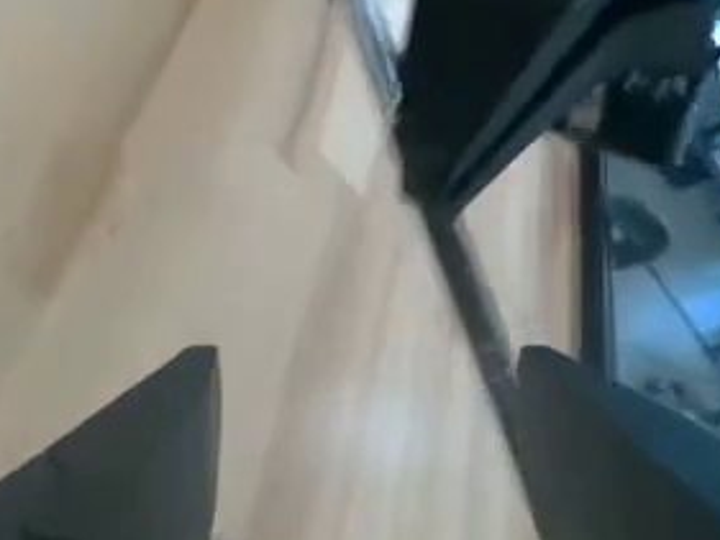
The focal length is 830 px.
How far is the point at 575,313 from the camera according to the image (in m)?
0.629

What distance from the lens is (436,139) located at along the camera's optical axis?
0.149 meters

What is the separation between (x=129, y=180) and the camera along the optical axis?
1.010 ft

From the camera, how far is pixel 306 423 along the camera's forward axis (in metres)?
0.351

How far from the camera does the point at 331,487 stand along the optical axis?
1.159 feet

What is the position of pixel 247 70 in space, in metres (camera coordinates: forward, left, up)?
(0.386, 0.054, 0.094)

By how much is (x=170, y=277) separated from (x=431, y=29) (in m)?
0.188

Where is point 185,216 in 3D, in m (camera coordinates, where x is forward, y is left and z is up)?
(0.327, 0.070, 0.022)

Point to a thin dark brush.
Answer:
(472,318)

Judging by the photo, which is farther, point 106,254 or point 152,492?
point 106,254

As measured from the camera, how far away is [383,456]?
388 mm

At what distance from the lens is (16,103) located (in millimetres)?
275

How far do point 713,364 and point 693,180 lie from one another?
96.1 centimetres

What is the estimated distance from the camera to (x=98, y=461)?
0.070 metres

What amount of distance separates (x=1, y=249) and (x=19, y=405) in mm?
50

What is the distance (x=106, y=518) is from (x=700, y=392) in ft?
13.170

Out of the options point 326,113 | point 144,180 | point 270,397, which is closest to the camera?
point 144,180

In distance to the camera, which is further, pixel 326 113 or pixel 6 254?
pixel 326 113
